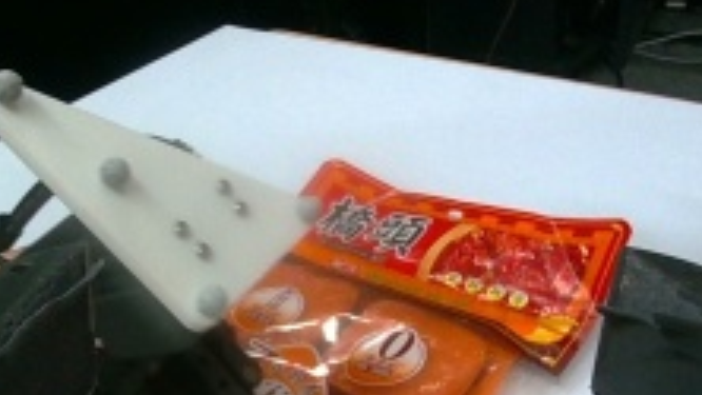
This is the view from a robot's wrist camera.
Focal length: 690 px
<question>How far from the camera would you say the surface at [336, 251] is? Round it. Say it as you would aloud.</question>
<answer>Thirty-eight centimetres</answer>
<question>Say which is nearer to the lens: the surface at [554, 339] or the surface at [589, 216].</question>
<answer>The surface at [554, 339]</answer>
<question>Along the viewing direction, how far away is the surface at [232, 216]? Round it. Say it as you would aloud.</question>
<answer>Sixteen centimetres</answer>
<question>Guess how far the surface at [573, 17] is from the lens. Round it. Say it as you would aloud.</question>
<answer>One hundred eighty-one centimetres</answer>
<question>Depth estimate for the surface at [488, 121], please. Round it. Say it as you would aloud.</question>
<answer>Fifty centimetres</answer>
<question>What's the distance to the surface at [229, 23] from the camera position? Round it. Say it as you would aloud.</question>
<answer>One hundred sixty-three centimetres</answer>
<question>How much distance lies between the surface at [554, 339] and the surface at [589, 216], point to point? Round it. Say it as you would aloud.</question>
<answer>Twelve centimetres</answer>
